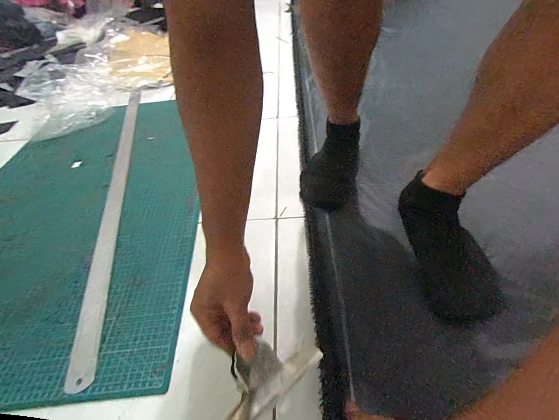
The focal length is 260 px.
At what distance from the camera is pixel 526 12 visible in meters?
0.262

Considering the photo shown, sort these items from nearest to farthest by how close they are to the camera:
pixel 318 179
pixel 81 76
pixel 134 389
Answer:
1. pixel 134 389
2. pixel 318 179
3. pixel 81 76

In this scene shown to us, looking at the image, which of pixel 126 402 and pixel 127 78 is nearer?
pixel 126 402

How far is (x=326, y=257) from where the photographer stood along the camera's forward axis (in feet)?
1.489

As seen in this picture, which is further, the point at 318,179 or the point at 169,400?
the point at 318,179

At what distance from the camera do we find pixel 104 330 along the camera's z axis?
40.3cm

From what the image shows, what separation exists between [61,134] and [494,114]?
104.7cm

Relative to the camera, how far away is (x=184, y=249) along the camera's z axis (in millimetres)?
497

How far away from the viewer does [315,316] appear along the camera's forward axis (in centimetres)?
38.1

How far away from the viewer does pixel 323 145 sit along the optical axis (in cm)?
60.9

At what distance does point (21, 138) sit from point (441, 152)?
3.774ft

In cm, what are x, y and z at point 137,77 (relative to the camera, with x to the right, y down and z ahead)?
(-54.2, -50.8, 100.2)

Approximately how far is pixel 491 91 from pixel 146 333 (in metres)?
0.564

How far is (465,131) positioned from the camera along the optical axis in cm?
35.5

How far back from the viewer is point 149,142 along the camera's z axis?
0.759 m

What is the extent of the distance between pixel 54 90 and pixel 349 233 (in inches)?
38.49

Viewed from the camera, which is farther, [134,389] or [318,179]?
[318,179]

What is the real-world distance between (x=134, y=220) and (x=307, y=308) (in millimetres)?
406

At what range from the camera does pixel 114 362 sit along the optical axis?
1.217 feet

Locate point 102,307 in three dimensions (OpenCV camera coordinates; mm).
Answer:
(-294, 161, 434)

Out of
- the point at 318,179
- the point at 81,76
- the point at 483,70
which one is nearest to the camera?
the point at 483,70

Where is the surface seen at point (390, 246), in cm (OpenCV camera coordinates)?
(19.3, 6.3, 45.6)

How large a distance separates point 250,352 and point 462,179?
0.373 meters
